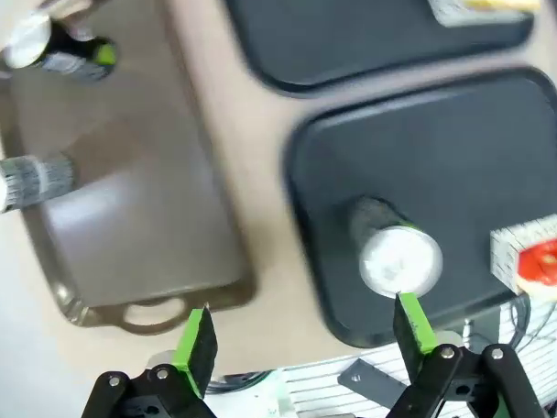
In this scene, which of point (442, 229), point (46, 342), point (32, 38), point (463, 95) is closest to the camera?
point (32, 38)

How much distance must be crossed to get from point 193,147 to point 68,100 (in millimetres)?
174

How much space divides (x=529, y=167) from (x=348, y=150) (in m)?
0.220

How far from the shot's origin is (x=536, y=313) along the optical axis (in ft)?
1.666

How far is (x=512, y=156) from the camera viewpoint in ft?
0.990

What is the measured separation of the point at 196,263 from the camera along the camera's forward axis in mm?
355

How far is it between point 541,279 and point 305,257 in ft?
0.837

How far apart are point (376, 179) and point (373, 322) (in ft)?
0.540

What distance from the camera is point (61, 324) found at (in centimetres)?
40.7

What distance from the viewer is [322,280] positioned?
35.0 centimetres

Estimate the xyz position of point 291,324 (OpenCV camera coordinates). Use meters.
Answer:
(0.015, 0.134, 0.369)

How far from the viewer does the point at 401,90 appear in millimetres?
299

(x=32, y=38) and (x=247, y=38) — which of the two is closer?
(x=32, y=38)

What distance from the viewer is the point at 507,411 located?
61mm

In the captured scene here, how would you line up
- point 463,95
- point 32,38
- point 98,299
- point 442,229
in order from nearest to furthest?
point 32,38 → point 463,95 → point 442,229 → point 98,299

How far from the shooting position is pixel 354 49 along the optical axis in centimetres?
29.2

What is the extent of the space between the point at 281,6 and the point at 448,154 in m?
0.225

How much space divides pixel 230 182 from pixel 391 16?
23.7 cm

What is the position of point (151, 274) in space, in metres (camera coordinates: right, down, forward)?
(-0.148, 0.076, 0.364)

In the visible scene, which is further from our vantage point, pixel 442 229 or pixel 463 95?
pixel 442 229

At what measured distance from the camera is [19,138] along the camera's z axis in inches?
13.29

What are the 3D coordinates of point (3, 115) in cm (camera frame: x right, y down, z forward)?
(-36.6, -12.4, 32.0)

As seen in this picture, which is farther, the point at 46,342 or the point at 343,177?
the point at 46,342
